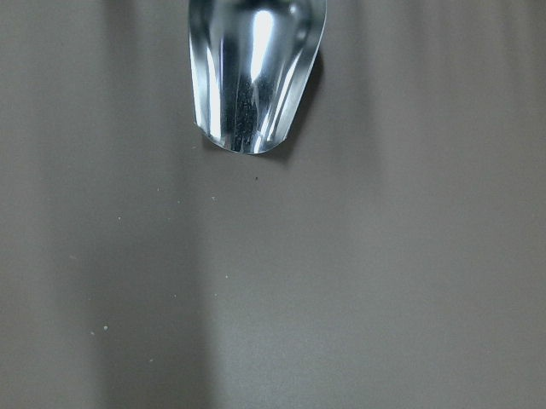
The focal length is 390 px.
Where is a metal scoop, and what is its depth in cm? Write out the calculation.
Pixel: (245, 106)
Opposite edges: (192, 77), (308, 77)
Size in pixels = 308 − 192 = 116 px
Actual size ≈ 8.4 cm
Distance = focal length × actual size / size in pixels = 390 × 8.4 / 116 = 28.2 cm
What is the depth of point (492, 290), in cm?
31.9
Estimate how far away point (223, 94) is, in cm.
29.1
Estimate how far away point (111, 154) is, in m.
0.31
